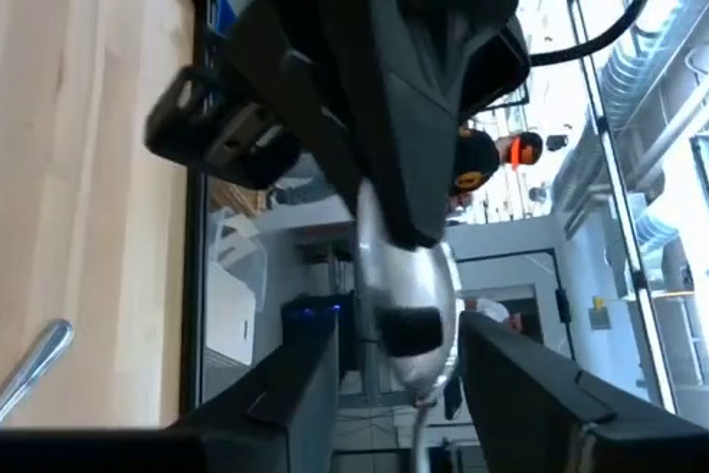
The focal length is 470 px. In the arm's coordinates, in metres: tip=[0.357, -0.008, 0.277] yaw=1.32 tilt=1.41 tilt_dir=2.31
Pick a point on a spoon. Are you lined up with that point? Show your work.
Spoon: pixel (403, 295)
Going straight down, the gripper lands at: (391, 334)
Error right in the picture ≈ -0.008 m (measured in the arm's xy plane; from this camera angle, the point appears right of the landing spot)
Error up in the picture ≈ 0.005 m
Picture right, in the arm's axes = (cos(yaw), sin(yaw)) = (cos(1.32), sin(1.32)) = (0.248, 0.969)
Picture up, in the arm's axes = (-sin(yaw), cos(yaw)) = (-0.969, 0.248)
Move = error right × picture right + error up × picture up = -0.008 × (0.248, 0.969) + 0.005 × (-0.969, 0.248) = (-0.007, -0.007) m
Goal = tip + move = (0.357, -0.008) + (-0.007, -0.007) = (0.350, -0.015) m
Length of the move = √((-0.007)² + (-0.007)²) = 0.010 m
Lined up (within 0.02 m)? 0.010 < 0.02, so yes
